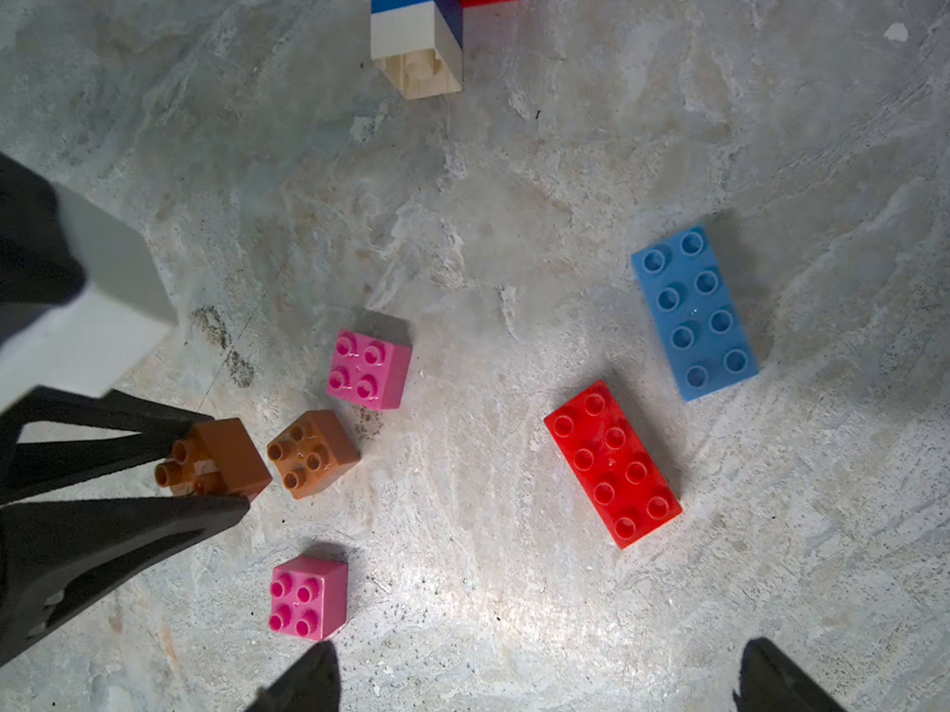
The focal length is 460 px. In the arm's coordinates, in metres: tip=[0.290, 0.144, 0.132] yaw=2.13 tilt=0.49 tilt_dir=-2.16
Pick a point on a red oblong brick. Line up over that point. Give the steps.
Red oblong brick: pixel (610, 464)
Spot straight below the gripper: (593, 509)
Error right in the picture ≈ 0.008 m
Error up in the picture ≈ 0.023 m
Picture right, in the arm's axes = (cos(yaw), sin(yaw)) = (cos(2.13), sin(2.13)) = (-0.531, 0.848)
Picture up, in the arm's axes = (-sin(yaw), cos(yaw)) = (-0.848, -0.531)
Move = error right × picture right + error up × picture up = 0.008 × (-0.531, 0.848) + 0.023 × (-0.848, -0.531) = (-0.024, -0.005) m
Goal = tip + move = (0.290, 0.144) + (-0.024, -0.005) = (0.266, 0.139) m
Distance to move = √((-0.024)² + (-0.005)²) = 0.025 m
Lined up already (within 0.02 m)? 0.025 ≥ 0.02, so no
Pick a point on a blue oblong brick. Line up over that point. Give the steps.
Blue oblong brick: pixel (696, 310)
Spot straight below the gripper: (593, 509)
Error right in the picture ≈ 0.043 m
Error up in the picture ≈ 0.083 m
Picture right, in the arm's axes = (cos(yaw), sin(yaw)) = (cos(2.13), sin(2.13)) = (-0.531, 0.848)
Picture up, in the arm's axes = (-sin(yaw), cos(yaw)) = (-0.848, -0.531)
Move = error right × picture right + error up × picture up = 0.043 × (-0.531, 0.848) + 0.083 × (-0.848, -0.531) = (-0.093, -0.008) m
Goal = tip + move = (0.290, 0.144) + (-0.093, -0.008) = (0.197, 0.136) m
Distance to move = √((-0.093)² + (-0.008)²) = 0.093 m
Lined up already (within 0.02 m)? 0.093 ≥ 0.02, so no
